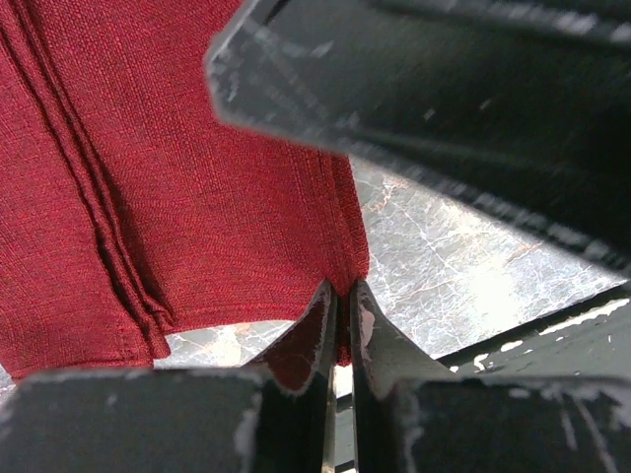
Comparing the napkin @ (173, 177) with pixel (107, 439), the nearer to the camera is pixel (107, 439).
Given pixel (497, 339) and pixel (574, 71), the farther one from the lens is pixel (497, 339).
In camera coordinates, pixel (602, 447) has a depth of 0.028 m.
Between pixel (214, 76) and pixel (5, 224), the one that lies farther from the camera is pixel (5, 224).
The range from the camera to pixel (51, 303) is 0.181 m.
